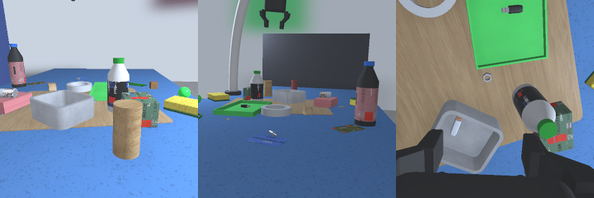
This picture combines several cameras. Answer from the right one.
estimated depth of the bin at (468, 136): 52 centimetres
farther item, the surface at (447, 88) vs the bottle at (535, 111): The surface at (447, 88)
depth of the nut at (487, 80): 48 centimetres
